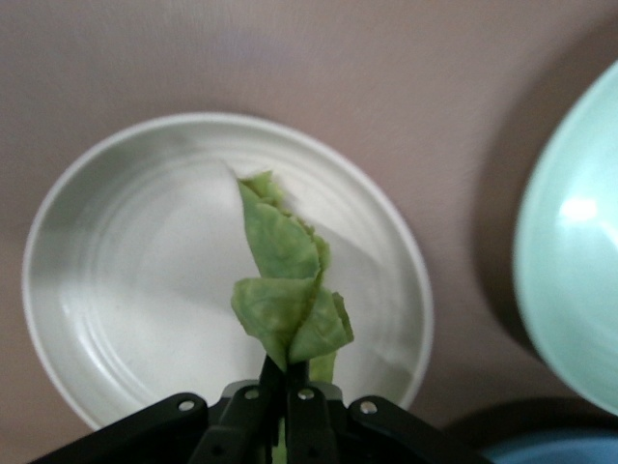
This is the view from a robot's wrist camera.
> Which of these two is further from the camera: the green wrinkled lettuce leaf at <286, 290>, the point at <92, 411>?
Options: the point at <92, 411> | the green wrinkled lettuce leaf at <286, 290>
the point at <92, 411>
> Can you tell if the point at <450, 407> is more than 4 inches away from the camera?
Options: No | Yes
Yes
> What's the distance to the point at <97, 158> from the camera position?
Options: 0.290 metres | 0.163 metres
0.163 metres
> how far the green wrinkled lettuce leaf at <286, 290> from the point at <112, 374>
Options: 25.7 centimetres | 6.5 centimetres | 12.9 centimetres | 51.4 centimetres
12.9 centimetres
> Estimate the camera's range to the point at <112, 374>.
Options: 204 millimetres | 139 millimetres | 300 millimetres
204 millimetres
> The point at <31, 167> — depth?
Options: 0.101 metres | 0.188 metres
0.188 metres
